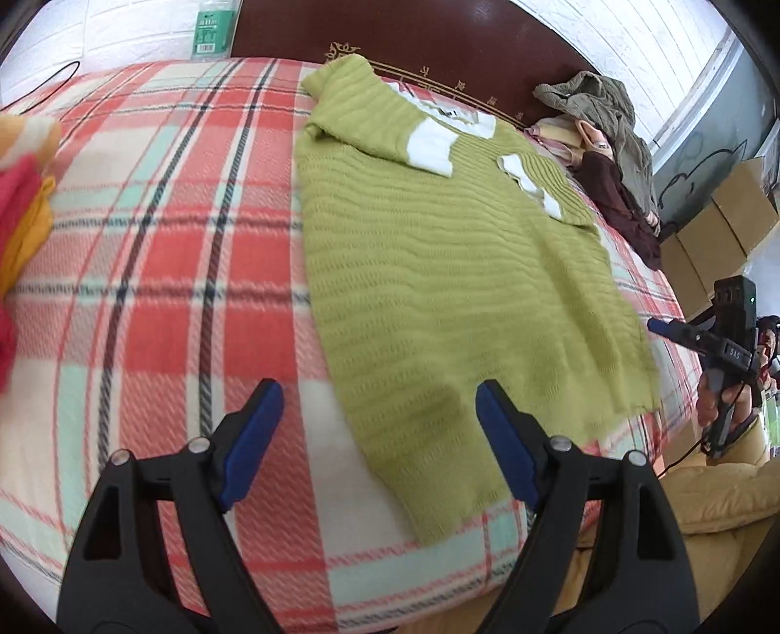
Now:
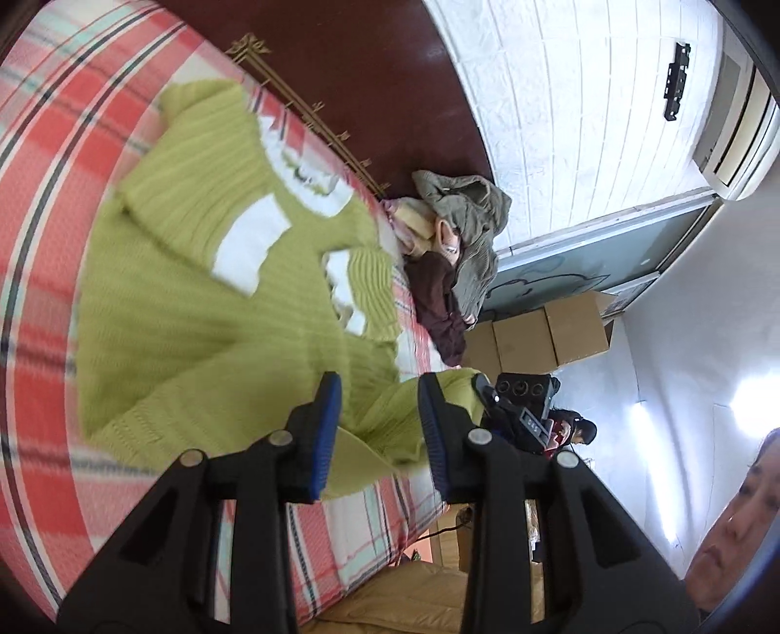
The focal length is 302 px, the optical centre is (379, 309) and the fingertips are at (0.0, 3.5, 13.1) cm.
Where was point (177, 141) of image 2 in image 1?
[336, 92]
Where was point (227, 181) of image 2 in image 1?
[390, 111]
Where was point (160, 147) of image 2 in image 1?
[324, 100]
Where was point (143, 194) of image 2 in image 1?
[329, 118]
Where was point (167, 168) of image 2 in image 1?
[338, 105]
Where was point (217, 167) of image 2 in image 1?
[376, 103]
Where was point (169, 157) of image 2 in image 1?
[335, 101]
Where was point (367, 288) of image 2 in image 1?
[548, 183]
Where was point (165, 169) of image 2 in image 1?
[337, 106]
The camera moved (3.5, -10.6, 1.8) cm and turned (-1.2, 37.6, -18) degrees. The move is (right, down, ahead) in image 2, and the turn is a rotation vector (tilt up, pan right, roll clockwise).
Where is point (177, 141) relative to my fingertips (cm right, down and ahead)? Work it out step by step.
Match in image 1: (336, 92)
Lens distortion: too large to triangulate
Depth: about 14.3 cm
Right of the camera: about -13.4 cm
Down from the camera: about -11.1 cm
From the fingertips = (right, down, depth) - fingertips = (-13.4, -11.1, 14.3) - (0.0, 3.5, 13.1) = (-13.4, -14.6, 1.2) cm
Would closing now pinch that exact spot? no
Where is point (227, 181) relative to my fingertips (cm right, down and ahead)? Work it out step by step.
Match in image 1: (390, 111)
Lens distortion: too large to triangulate
Depth: about 19.3 cm
Right of the camera: about -11.6 cm
Down from the camera: about -9.7 cm
From the fingertips = (right, down, depth) - fingertips = (-11.6, -9.7, 19.3) - (0.0, 3.5, 13.1) = (-11.6, -13.2, 6.2) cm
Would closing now pinch that exact spot? no
